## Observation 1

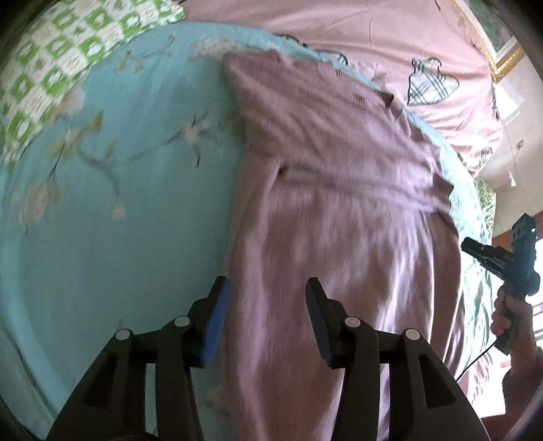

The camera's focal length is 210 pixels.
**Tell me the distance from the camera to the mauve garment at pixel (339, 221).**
about 8.3 in

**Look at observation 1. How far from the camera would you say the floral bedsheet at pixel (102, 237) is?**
about 5.2 in

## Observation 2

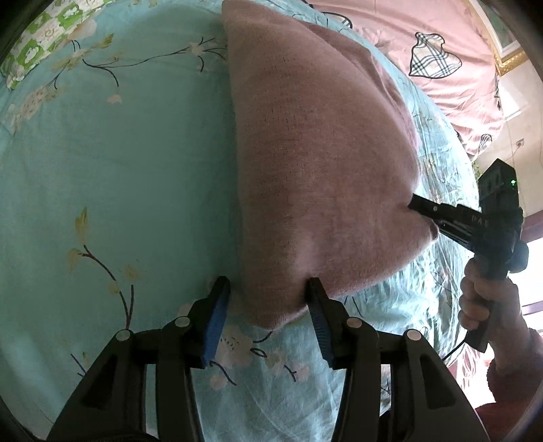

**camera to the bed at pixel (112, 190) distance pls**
about 3.8 in

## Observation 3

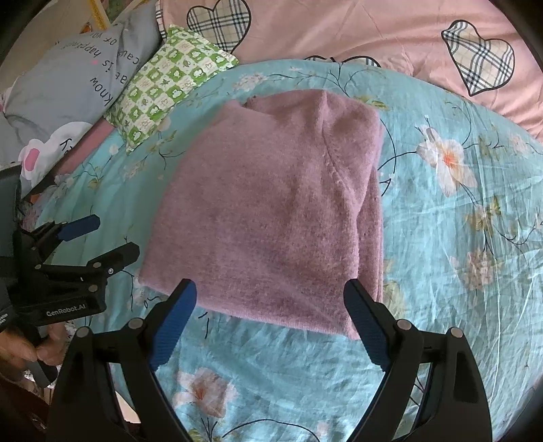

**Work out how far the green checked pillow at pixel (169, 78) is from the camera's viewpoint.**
about 14.9 in

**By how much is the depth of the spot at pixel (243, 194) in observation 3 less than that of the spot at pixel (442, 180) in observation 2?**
5.7 in

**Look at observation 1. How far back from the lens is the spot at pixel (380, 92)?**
about 13.3 in

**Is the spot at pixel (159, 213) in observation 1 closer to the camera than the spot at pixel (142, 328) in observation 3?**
no

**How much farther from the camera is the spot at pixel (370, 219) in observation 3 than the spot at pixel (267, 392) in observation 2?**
2.3 in

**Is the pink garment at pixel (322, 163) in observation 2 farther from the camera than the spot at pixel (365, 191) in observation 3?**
no

